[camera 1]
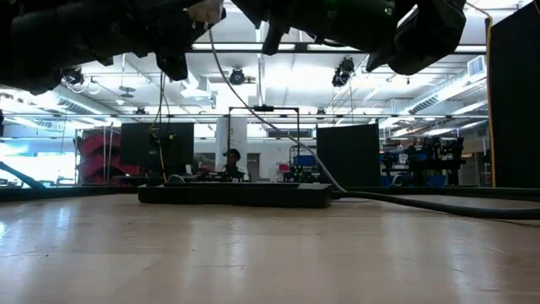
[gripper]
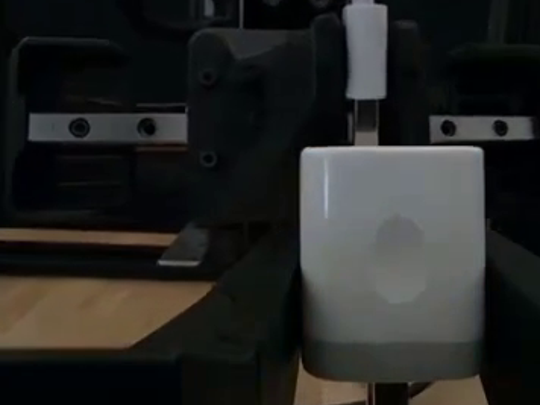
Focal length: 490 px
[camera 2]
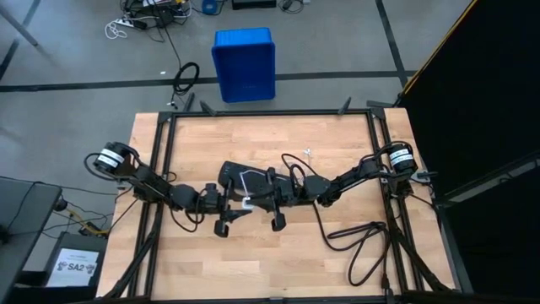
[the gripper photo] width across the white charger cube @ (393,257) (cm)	3.1
